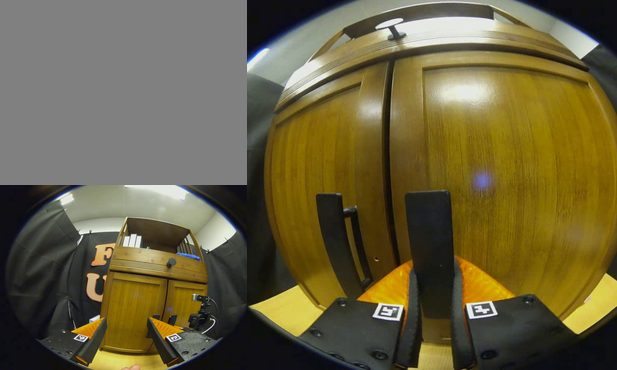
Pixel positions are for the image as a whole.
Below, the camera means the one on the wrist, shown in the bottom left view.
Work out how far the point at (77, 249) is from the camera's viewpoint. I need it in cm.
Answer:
Somewhere near 87.5 centimetres.
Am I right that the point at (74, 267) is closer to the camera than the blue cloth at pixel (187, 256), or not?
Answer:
No
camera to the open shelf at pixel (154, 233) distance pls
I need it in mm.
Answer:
The open shelf at pixel (154, 233) sits about 631 millimetres away.
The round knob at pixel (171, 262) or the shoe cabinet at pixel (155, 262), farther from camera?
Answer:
My answer is the shoe cabinet.
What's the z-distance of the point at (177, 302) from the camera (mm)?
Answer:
The point at (177, 302) sits about 288 millimetres away.
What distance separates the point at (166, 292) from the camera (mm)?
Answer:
310 millimetres or so.
